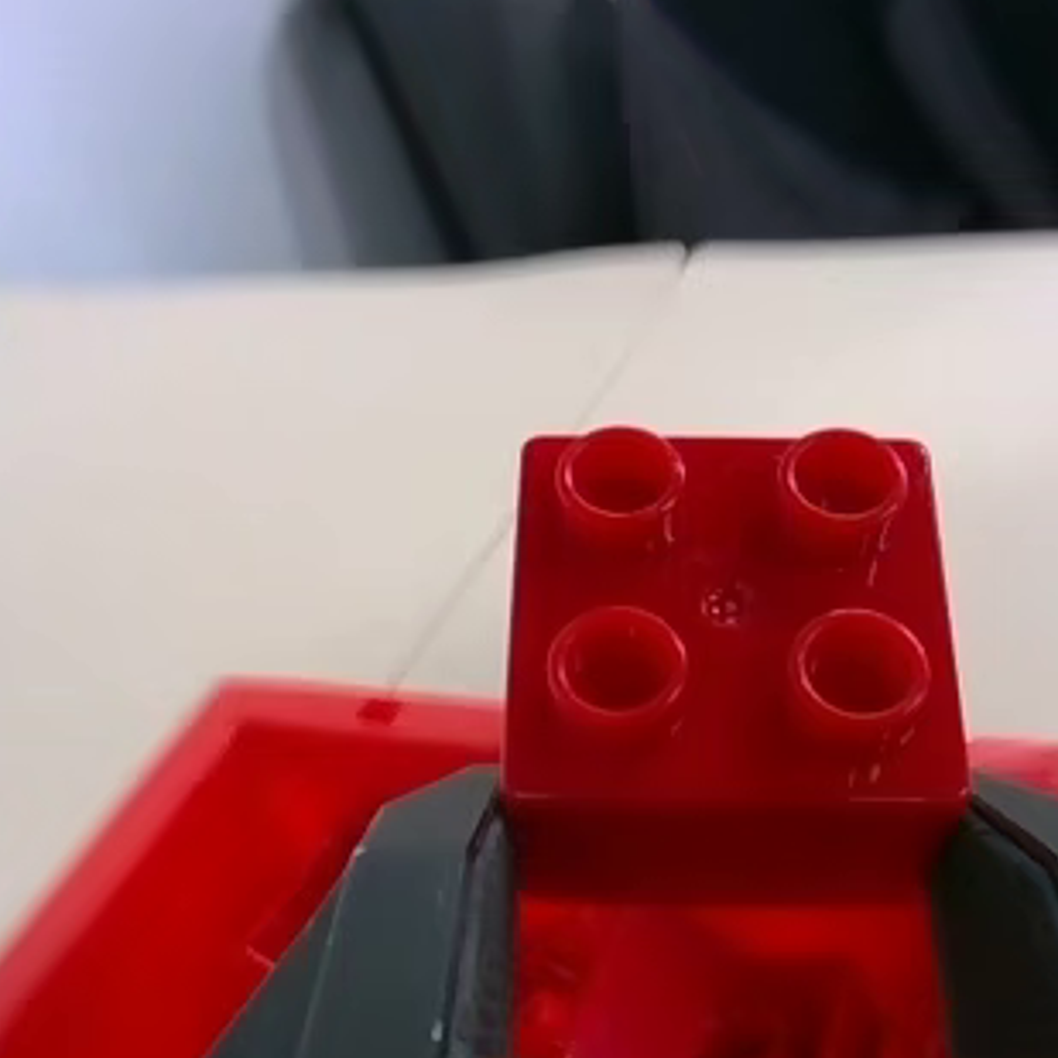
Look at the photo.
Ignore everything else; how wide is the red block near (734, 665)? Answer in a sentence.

That'd be about 32 mm.

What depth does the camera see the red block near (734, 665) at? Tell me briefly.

98 mm or so.

